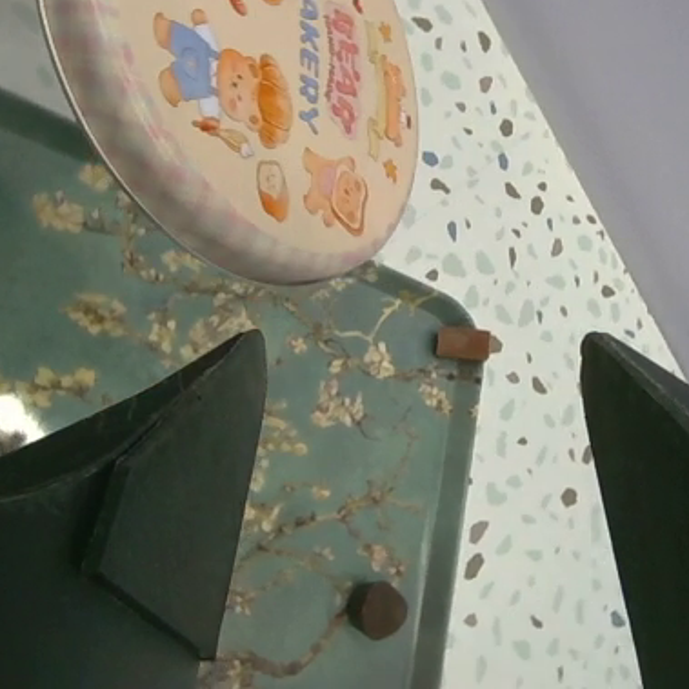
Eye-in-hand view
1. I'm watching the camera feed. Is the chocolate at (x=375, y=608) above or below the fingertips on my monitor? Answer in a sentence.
The chocolate at (x=375, y=608) appears below the fingertips in the picture.
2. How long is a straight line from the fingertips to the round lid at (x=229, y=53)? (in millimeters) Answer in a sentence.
From the end effector fingertips to the round lid at (x=229, y=53) it is 87 mm.
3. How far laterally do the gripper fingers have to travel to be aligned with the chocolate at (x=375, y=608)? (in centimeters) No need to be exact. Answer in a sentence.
Measured sideways from the fingers, the position of the chocolate at (x=375, y=608) is 3 cm left.
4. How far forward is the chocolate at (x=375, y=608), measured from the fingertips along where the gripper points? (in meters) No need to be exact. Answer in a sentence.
Counting only the direction the gripper points, the chocolate at (x=375, y=608) is ahead of the jaw tips by 0.03 m.
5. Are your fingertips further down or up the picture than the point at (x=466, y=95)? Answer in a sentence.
The fingertips are further down in the picture.
